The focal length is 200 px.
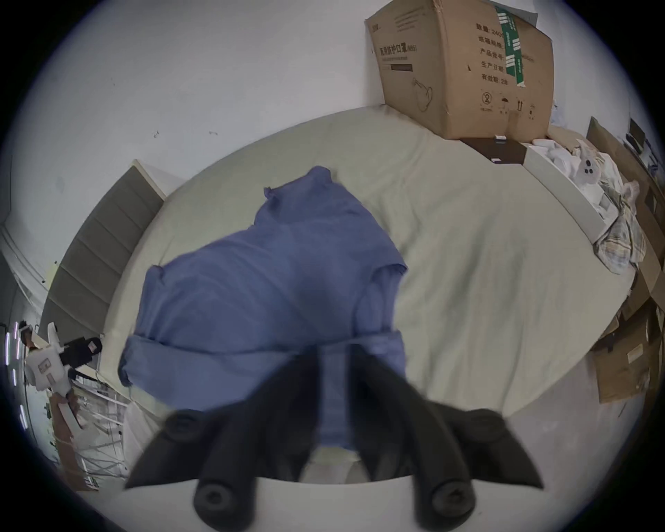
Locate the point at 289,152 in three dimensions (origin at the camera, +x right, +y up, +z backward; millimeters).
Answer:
(-146, 386, -588)

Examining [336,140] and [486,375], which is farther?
[336,140]

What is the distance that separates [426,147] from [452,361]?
0.49 m

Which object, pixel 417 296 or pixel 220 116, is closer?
pixel 417 296

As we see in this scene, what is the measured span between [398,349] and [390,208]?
9.08 inches

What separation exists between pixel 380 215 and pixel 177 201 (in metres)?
1.01

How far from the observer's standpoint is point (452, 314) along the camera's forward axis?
201 millimetres

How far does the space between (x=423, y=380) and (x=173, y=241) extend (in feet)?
2.39

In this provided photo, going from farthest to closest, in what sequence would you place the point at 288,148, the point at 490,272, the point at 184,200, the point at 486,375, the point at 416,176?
the point at 184,200
the point at 288,148
the point at 416,176
the point at 490,272
the point at 486,375

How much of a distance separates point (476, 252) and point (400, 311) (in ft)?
0.47

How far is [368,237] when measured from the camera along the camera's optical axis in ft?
0.80

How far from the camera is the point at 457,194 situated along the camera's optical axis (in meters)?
0.30

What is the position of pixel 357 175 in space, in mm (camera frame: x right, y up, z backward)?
(54, 197, -398)

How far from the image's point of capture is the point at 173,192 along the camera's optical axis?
963 millimetres

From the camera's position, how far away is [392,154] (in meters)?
0.42

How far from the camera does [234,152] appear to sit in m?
0.88

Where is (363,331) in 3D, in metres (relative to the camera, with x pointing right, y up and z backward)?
(0.032, -0.067, -0.193)

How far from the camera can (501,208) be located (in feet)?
0.85

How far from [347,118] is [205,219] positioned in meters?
0.70

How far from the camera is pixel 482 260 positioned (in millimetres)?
223

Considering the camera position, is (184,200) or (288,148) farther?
(184,200)

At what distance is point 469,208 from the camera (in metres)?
0.28

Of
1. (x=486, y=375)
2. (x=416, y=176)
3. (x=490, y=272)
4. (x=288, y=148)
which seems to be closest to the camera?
(x=486, y=375)
